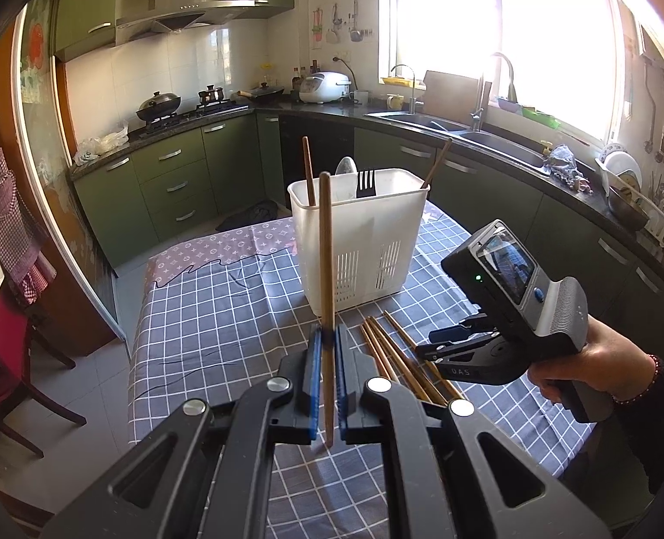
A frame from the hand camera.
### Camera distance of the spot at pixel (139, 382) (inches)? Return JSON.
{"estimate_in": 9.5}

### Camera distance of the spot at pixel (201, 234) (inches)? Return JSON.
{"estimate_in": 67.4}

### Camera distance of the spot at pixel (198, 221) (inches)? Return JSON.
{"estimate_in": 65.5}

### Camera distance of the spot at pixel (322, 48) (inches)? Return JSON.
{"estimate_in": 56.7}

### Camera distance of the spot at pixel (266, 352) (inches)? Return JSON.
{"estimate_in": 11.4}

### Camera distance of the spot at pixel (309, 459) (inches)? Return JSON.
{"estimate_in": 7.9}

